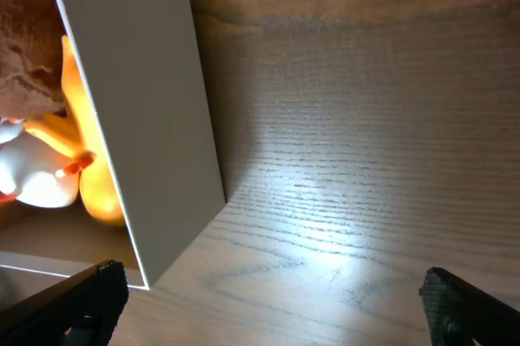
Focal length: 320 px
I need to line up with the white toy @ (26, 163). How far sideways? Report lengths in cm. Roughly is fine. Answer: 15 cm to the left, roughly.
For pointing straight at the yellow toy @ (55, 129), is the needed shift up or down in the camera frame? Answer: Nudge it up.
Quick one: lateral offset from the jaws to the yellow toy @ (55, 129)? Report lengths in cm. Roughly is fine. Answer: It's 14 cm to the left.
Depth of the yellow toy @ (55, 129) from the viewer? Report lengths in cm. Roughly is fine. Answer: Its depth is about 20 cm.
